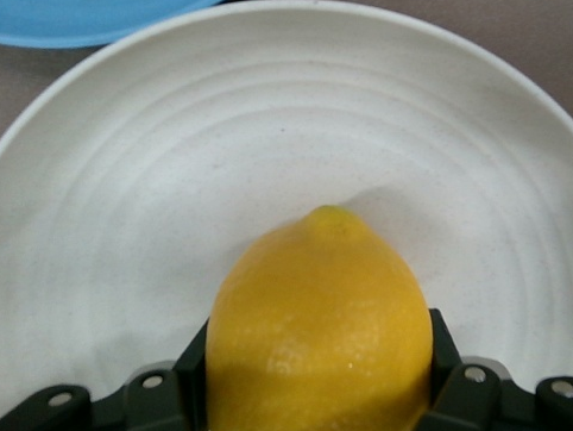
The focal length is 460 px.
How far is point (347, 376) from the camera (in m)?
0.106
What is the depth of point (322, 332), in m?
0.108
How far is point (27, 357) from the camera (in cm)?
15.1
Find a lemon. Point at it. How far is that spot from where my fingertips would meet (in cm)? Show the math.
Where the fingertips would meet: at (325, 327), depth ≈ 16.4 cm
Lemon: at (320, 342), depth ≈ 10.7 cm
Ahead = object depth - fingertip depth = 10.7 - 16.4 = -5.7 cm
Right of the fingertips ≈ 0.2 cm
Down from the fingertips ≈ -1.7 cm
Total distance = sqrt(ahead^2 + right^2 + down^2) = sqrt((-5.7)^2 + 0.2^2 + (-1.7)^2) = 6.0 cm
